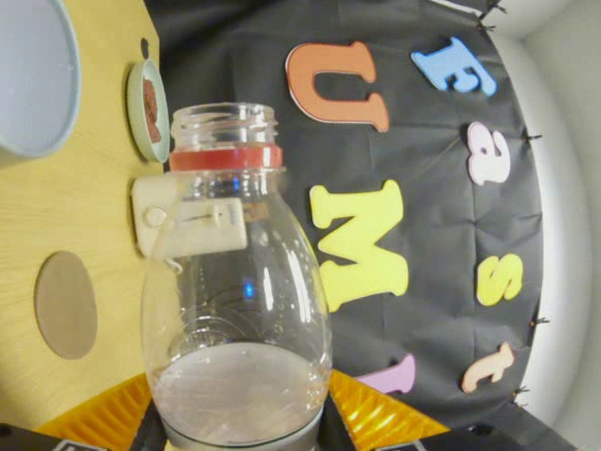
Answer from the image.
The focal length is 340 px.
Operator: Depth reading at the round brown coaster at (66, 304) (centimetres)? Reply in plain English.
Robot: It's roughly 22.3 cm from the lens.
Operator: From where the camera stands, is point (470, 419) or point (417, 438) closer? Reply in plain English.
Robot: The closer one is point (417, 438).
Operator: Am I right that point (103, 79) is closer to the camera than point (222, 39), or not?
Robot: Yes
